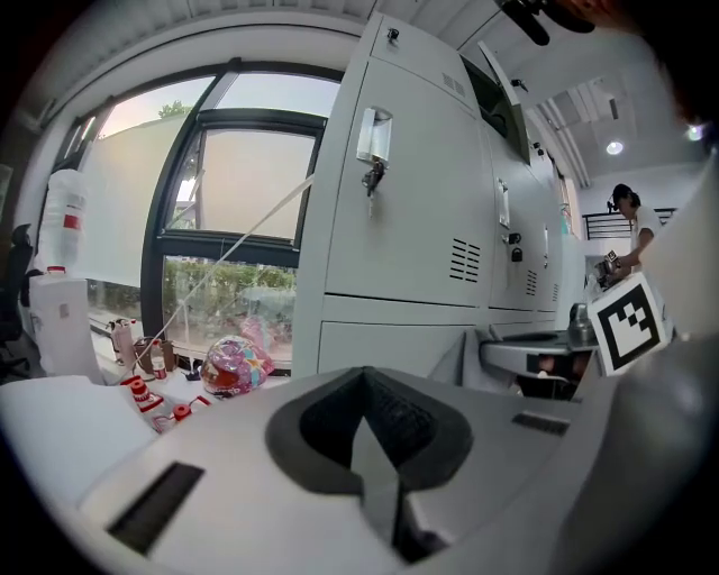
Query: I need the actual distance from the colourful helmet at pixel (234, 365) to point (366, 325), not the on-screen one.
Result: 71.1 cm.
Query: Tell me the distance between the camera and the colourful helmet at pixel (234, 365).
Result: 57.4 cm.
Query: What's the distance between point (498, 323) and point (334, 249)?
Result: 34.6 cm.
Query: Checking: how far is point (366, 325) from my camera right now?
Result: 19.8 cm.
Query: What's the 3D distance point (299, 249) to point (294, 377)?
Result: 74.8 cm.
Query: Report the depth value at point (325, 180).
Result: 17.1 cm.
